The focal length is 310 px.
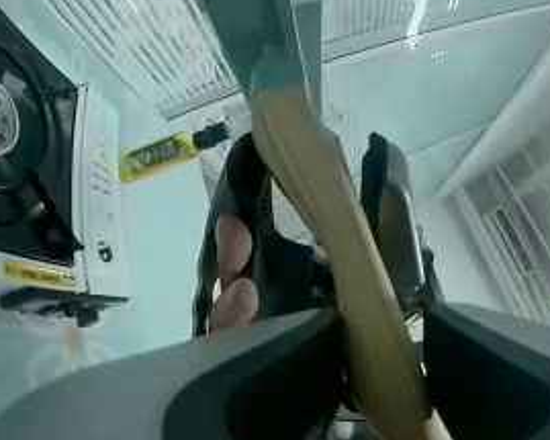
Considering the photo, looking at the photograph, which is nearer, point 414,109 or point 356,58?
point 356,58

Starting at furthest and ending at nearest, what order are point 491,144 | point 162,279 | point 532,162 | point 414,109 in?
1. point 532,162
2. point 491,144
3. point 414,109
4. point 162,279

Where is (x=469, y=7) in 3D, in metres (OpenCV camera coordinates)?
(0.514, -0.603, 0.621)

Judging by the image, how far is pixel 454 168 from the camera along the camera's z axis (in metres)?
2.250

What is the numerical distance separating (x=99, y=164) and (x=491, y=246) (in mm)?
3444

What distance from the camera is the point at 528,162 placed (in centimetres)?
227.3

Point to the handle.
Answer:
(340, 256)

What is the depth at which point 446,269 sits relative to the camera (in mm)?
3188

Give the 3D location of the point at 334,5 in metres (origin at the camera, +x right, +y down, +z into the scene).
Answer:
(0.108, -0.492, 0.605)

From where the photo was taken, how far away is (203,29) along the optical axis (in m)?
0.614

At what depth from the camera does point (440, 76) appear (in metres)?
0.943

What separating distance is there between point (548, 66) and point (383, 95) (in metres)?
0.931

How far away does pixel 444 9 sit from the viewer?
62.7cm

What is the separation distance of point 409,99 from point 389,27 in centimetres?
43.8

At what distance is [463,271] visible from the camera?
10.267 ft

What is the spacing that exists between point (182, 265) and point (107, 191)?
0.337m

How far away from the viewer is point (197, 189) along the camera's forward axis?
2.962ft

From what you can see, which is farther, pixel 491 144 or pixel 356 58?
pixel 491 144
